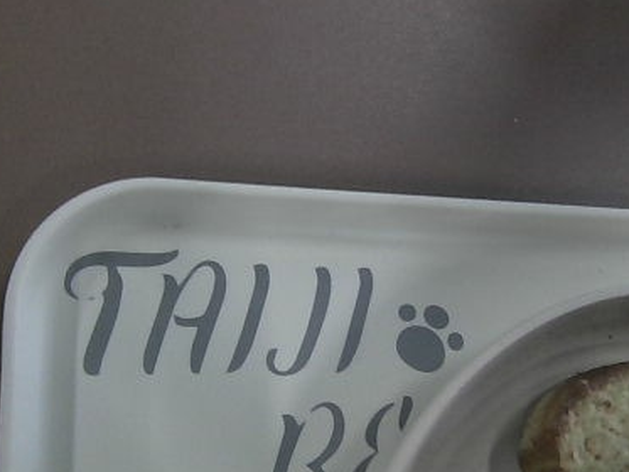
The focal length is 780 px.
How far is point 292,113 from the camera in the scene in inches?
8.99

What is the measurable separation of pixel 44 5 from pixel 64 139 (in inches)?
1.47

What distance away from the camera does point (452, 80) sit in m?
0.245

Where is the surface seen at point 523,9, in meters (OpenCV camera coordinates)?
(0.068, -0.073, 0.258)

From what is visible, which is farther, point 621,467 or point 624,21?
point 624,21

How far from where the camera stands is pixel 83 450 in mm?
190

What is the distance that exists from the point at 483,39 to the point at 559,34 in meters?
0.028

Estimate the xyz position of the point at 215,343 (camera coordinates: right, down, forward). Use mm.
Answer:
(-26, 28, 204)

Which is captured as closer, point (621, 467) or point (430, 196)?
point (621, 467)

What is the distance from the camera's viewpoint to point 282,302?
8.33 inches

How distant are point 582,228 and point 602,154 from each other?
0.030 metres

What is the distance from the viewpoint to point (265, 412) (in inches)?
7.99

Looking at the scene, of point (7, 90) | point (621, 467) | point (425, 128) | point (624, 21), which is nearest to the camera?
point (621, 467)

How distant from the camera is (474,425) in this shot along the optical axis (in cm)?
20.5

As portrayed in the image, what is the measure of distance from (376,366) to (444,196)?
56mm

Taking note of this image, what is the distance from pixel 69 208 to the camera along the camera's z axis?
198 millimetres

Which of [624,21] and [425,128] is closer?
[425,128]

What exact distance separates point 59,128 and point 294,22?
74mm

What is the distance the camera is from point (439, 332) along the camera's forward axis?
0.221m

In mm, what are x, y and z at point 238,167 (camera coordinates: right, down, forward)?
(-21, -19, 220)

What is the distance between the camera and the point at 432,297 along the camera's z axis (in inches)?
8.78

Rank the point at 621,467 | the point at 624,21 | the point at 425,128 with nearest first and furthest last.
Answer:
the point at 621,467
the point at 425,128
the point at 624,21
